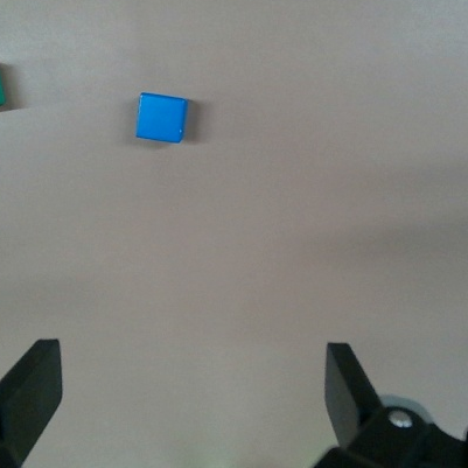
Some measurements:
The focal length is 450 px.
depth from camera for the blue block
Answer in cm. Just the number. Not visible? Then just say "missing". 49.8
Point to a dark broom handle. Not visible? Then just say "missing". missing
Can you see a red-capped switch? no
